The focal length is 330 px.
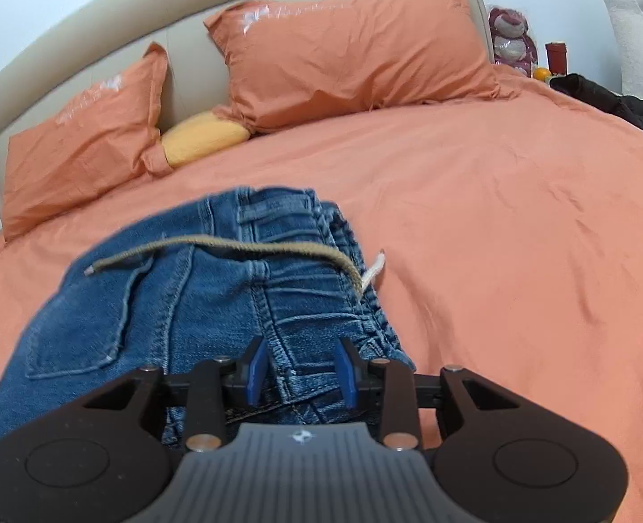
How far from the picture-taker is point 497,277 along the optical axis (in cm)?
21.5

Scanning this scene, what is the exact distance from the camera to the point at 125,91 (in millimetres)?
660

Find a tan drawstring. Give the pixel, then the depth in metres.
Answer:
[285, 248], 0.191 metres

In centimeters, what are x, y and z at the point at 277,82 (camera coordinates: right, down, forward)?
(-9.3, -39.5, 66.1)

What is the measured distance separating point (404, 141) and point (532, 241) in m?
0.284

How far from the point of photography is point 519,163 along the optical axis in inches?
13.67

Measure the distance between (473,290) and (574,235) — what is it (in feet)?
0.409

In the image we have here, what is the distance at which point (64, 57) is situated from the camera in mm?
695

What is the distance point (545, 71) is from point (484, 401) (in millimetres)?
1281

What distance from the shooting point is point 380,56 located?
629mm

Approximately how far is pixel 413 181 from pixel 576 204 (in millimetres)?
181

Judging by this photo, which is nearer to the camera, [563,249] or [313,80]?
[563,249]

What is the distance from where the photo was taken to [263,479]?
47 mm

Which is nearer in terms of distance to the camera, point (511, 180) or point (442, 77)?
point (511, 180)

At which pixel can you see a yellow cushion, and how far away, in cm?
(202, 137), 67.5 cm

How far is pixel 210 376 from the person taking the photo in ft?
0.271

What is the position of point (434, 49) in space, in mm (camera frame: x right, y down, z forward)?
(264, -483, 624)

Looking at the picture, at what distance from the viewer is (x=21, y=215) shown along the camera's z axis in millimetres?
657
